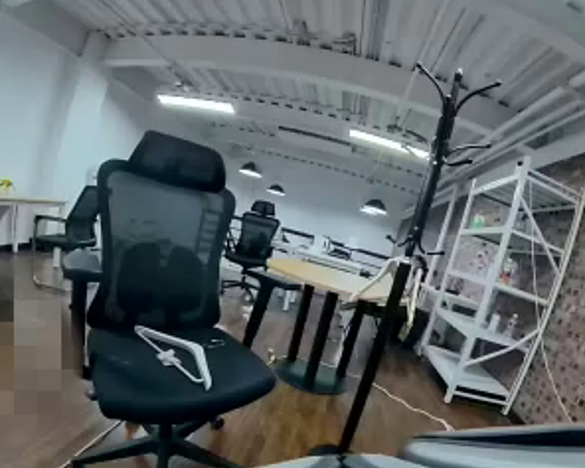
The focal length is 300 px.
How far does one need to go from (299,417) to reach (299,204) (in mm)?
4638

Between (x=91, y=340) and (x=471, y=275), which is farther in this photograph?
(x=471, y=275)

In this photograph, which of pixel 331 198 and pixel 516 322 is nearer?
pixel 516 322

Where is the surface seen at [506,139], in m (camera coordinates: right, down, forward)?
(2.200, -1.135, 2.745)

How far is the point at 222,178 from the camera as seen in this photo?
1164 millimetres

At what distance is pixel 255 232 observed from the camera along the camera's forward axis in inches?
156.25

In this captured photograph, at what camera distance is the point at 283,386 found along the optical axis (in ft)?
5.600

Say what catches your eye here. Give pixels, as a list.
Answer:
- hanger (174, 352)

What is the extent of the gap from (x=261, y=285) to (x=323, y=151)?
4.956 m

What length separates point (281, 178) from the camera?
19.070ft

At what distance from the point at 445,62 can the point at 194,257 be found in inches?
115.91

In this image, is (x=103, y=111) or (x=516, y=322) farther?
(x=103, y=111)

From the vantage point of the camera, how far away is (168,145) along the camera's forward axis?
1061 mm

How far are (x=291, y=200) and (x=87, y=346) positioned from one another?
514.2cm

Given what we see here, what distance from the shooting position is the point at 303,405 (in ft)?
4.936

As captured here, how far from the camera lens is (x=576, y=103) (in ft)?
5.470

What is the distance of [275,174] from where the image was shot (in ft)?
19.159

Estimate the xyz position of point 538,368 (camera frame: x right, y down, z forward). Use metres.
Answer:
(1.842, 0.918, 1.608)
